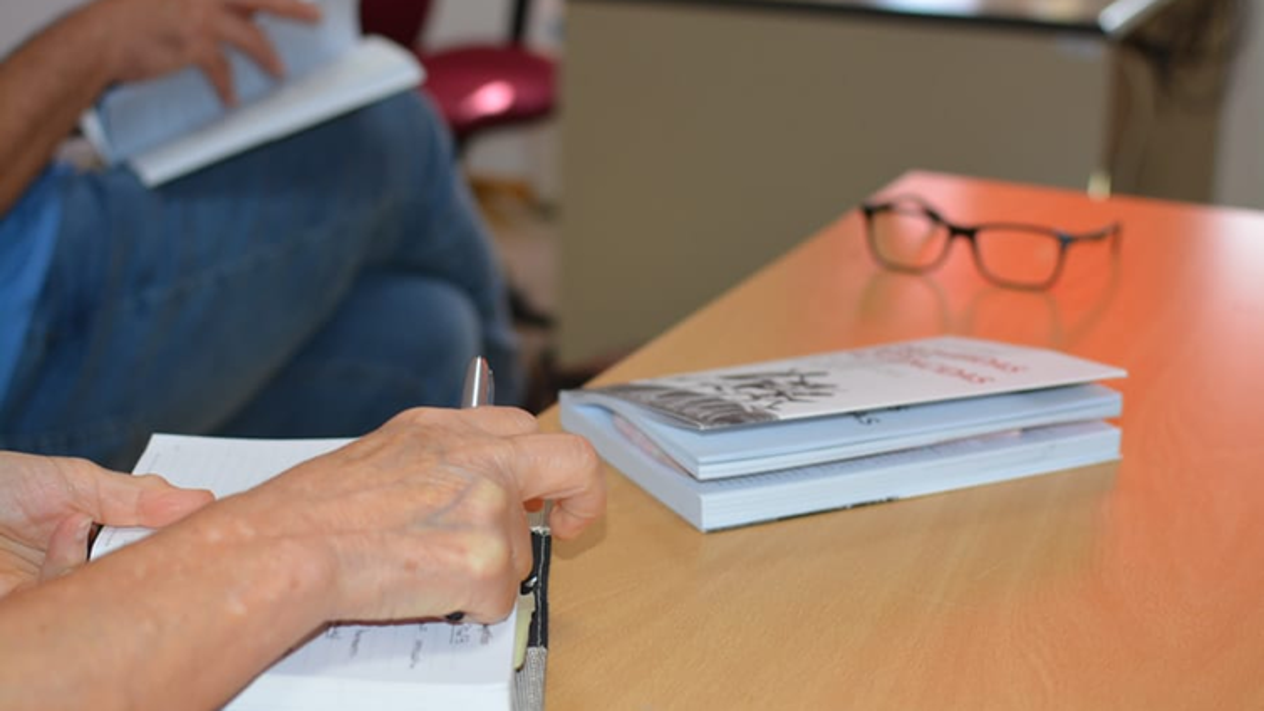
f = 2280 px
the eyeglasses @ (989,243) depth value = 119.5 cm
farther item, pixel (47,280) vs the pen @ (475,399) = Pixel (47,280)
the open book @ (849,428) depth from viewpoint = 84.8 cm
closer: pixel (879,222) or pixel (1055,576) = Pixel (1055,576)
